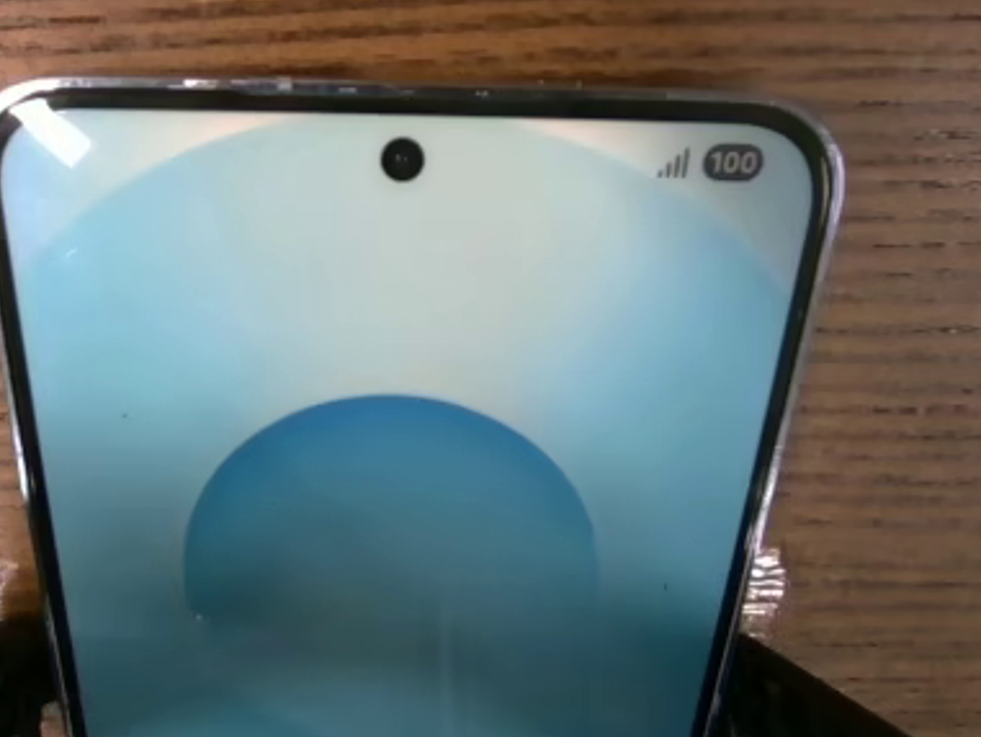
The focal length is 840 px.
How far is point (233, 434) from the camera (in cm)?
7.6
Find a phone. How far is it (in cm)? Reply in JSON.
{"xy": [405, 313], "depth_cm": 7.1}
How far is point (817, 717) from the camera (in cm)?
7.4
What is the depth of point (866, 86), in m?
0.07
